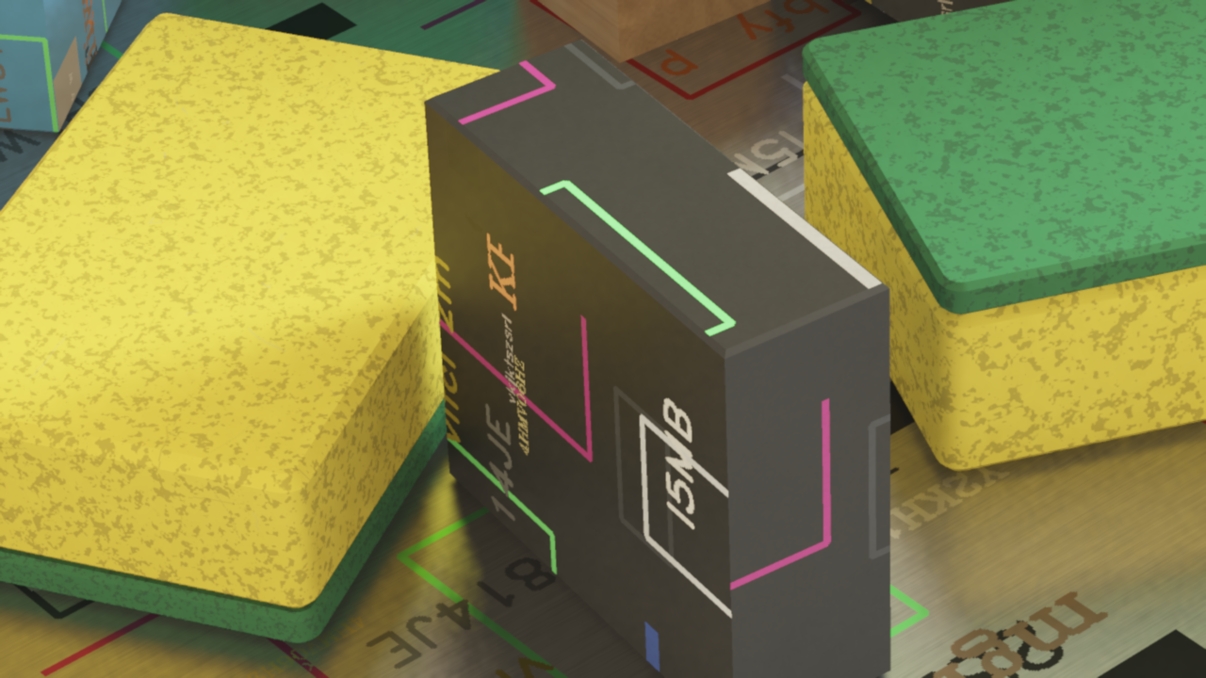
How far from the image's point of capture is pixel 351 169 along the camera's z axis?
798 mm

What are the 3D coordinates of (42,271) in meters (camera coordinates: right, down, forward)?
(-0.087, -0.010, 0.778)

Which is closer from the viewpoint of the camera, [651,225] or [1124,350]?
[651,225]

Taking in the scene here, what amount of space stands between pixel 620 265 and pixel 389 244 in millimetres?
82

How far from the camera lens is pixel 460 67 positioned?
82.0 centimetres

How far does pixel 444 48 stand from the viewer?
2.895ft

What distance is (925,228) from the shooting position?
77.0 cm

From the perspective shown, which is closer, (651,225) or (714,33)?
(651,225)

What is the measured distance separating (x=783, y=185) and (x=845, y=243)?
0.039 metres

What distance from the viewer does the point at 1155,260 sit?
0.765 meters

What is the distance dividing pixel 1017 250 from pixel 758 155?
97 mm

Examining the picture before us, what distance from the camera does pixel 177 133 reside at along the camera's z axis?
2.650ft

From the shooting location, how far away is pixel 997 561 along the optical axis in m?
0.763

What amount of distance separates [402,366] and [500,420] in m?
0.018

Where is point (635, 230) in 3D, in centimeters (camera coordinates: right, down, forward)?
(0.5, -1.5, 71.3)

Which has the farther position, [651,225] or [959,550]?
[959,550]

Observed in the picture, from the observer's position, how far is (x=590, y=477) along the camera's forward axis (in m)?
0.740
